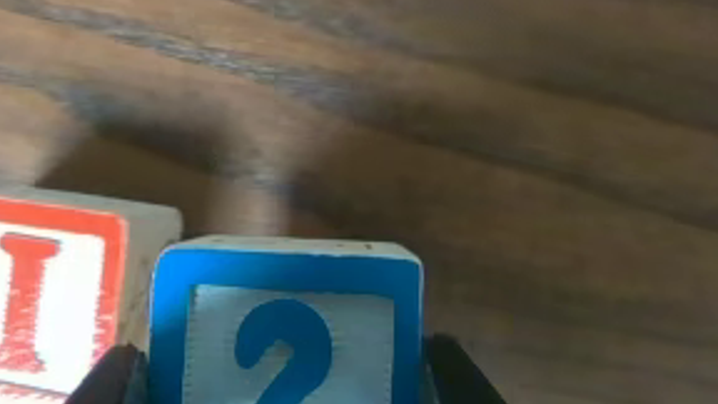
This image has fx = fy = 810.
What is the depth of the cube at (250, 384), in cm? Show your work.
Actual span ≈ 2.8 cm
Opposite edges: (151, 381), (417, 390)
Span in the image = √((417 − 151)² + (390 − 381)²) = 266 px
Depth = focal length × actual span / span in the image = 810 × 2.8 / 266 = 8.5 cm
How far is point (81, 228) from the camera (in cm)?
11.4
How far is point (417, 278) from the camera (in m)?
0.08
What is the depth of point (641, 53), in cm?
13.2
